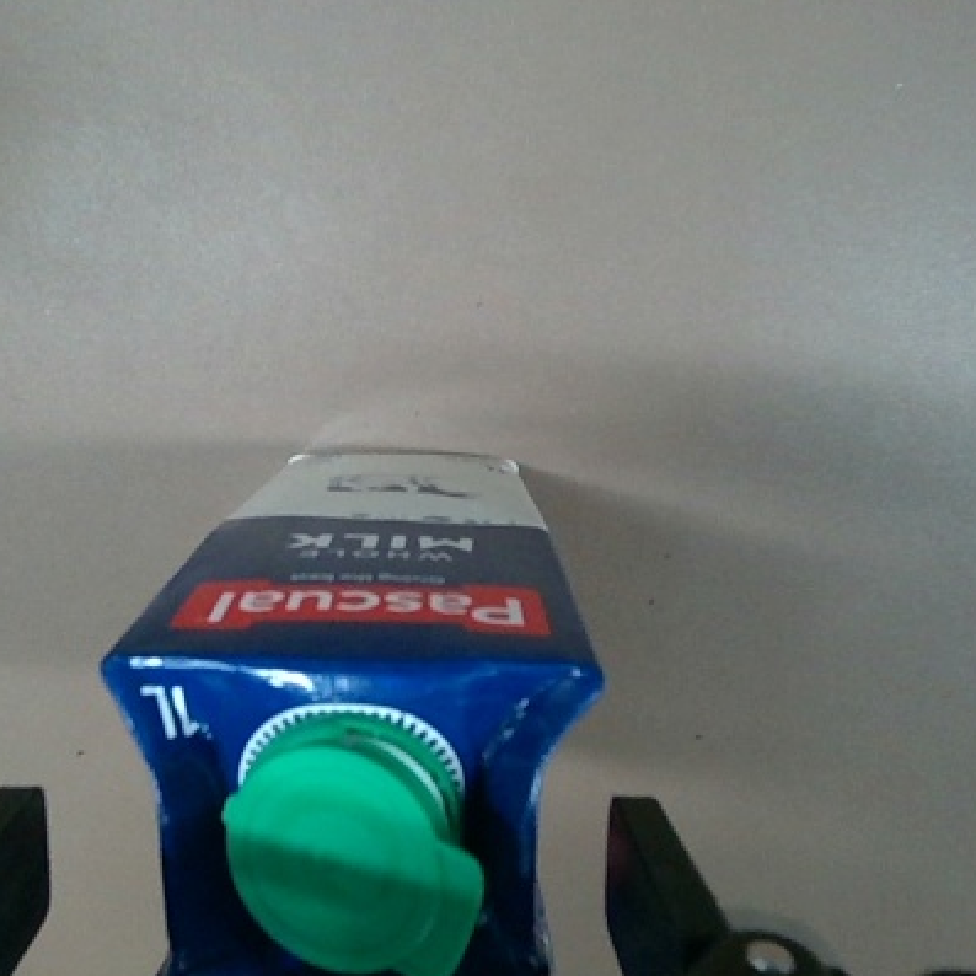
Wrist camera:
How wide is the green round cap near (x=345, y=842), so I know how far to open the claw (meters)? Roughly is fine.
0.03 meters

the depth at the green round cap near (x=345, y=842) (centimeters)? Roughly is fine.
12 centimeters

